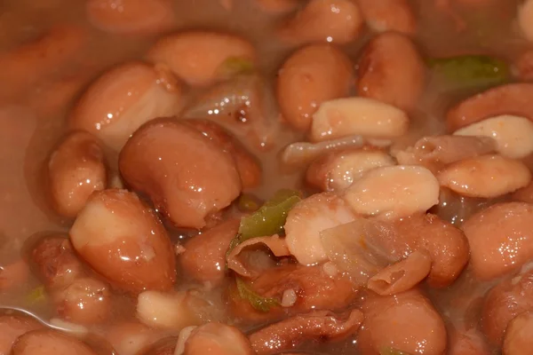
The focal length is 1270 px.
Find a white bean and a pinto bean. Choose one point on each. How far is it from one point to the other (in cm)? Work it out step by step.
White bean: at (357, 120), depth ≈ 15.4 cm
Pinto bean: at (179, 171), depth ≈ 14.6 cm
Gap across the image ≈ 2.2 cm
Depth gap = 15.4 - 14.6 = 0.8 cm
Distance = √(gap across the image² + depth gap²) = √(2.2² + 0.8²) = 2.3 cm
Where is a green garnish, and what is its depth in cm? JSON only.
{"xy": [471, 70], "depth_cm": 16.3}
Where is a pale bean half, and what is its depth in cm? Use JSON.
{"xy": [125, 102], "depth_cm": 15.6}
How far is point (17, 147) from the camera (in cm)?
15.8
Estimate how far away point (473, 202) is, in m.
0.149
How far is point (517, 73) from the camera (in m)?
0.163
